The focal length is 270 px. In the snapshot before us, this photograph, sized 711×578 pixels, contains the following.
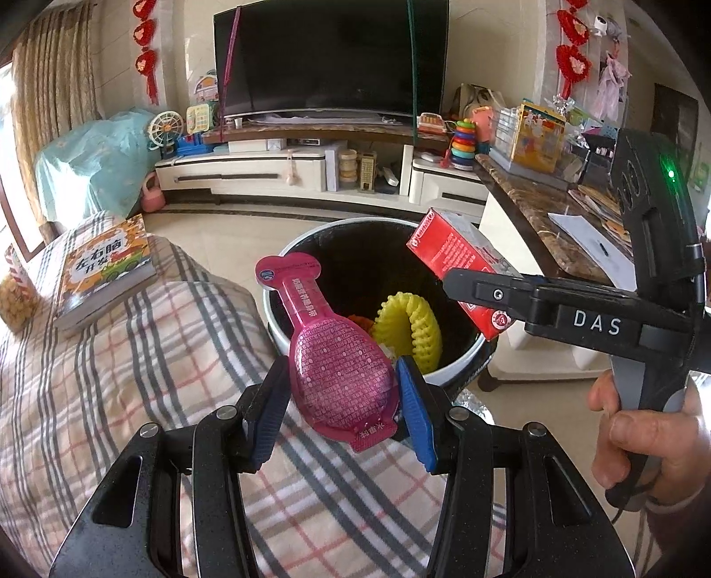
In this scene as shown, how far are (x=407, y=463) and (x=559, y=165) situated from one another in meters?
0.96

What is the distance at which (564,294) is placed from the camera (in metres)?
0.07

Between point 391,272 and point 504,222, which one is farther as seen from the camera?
point 504,222

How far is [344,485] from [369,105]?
4.655 ft

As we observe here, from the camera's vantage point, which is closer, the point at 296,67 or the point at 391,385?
the point at 391,385

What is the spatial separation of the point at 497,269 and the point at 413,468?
137 millimetres

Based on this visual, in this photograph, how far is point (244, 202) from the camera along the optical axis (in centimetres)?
144.0

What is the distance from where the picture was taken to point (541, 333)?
8.2 cm

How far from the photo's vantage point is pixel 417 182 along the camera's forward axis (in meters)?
1.16

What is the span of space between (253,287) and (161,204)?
44.93 inches

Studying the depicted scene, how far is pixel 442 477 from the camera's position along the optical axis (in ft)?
0.48

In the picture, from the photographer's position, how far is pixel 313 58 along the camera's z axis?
969 mm

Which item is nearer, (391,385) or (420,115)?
(391,385)

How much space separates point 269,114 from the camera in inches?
49.21

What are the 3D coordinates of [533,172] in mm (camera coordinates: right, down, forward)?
(606, -382, 654)

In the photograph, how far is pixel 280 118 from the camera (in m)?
1.20

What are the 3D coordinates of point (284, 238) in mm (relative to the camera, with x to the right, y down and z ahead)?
(-262, -248, 1213)

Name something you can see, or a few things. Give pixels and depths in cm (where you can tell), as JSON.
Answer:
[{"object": "red-sided milk carton", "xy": [458, 262], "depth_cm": 15.2}, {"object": "yellow foam net", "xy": [411, 329]}, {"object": "bin", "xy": [453, 374], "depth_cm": 18.0}, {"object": "plaid cloth", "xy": [133, 378], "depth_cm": 17.0}, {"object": "pink pouch", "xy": [342, 378], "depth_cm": 10.6}, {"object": "book", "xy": [107, 271], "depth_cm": 24.5}]
